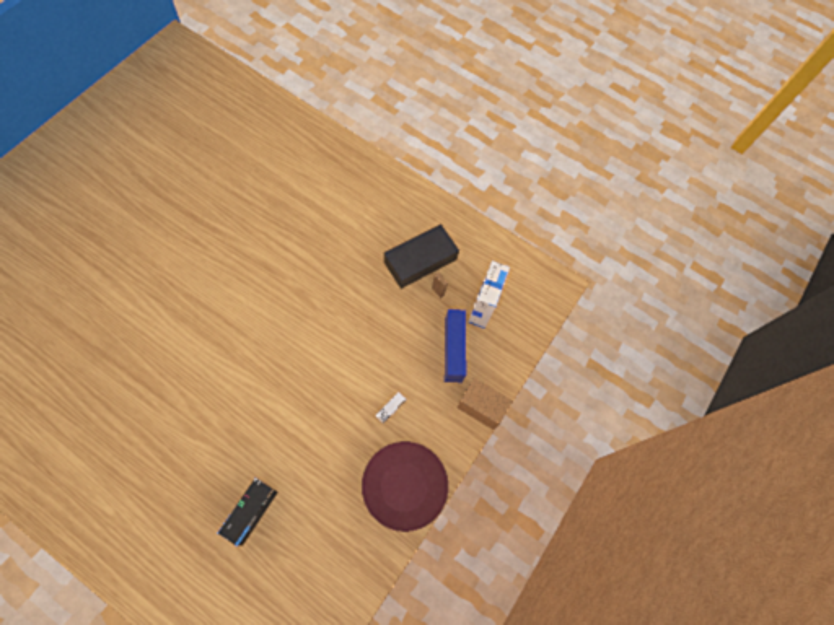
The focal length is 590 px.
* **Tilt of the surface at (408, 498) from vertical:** 90 degrees
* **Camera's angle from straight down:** 22 degrees
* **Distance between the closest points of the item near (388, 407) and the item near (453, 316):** 7.2 cm
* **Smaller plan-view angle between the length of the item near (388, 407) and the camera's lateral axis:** 46 degrees
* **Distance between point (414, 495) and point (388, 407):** 14.0 cm
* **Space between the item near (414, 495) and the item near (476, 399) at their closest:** 8.7 cm
